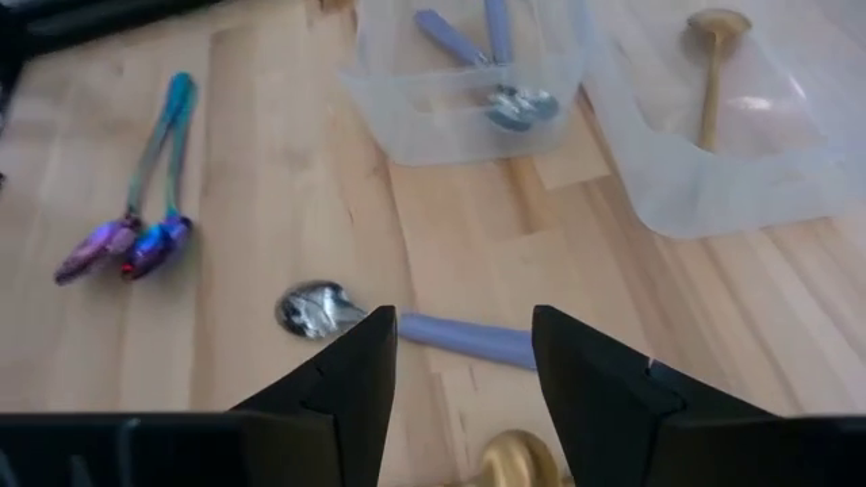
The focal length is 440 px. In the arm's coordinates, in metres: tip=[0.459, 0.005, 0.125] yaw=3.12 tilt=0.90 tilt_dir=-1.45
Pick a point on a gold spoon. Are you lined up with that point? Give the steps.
Gold spoon: pixel (715, 54)
Where the gripper would land if lowered vertically: (494, 411)
Gap right in the image ≈ 0.169 m
Gap up in the image ≈ 0.231 m
Image right, in the arm's axes = (cos(yaw), sin(yaw)) = (cos(3.12), sin(3.12)) = (-1.000, 0.022)
Image up, in the arm's axes = (-sin(yaw), cos(yaw)) = (-0.022, -1.000)
Move = gap right * image right + gap up * image up = 0.169 * (-1.000, 0.022) + 0.231 * (-0.022, -1.000) = (-0.174, -0.227) m
Goal = tip + move = (0.459, 0.005) + (-0.174, -0.227) = (0.285, -0.222) m
Length of the move = sqrt((-0.174)^2 + (-0.227)^2) = 0.286 m
Lined up (within 0.02 m)? 0.286 >= 0.02, so no
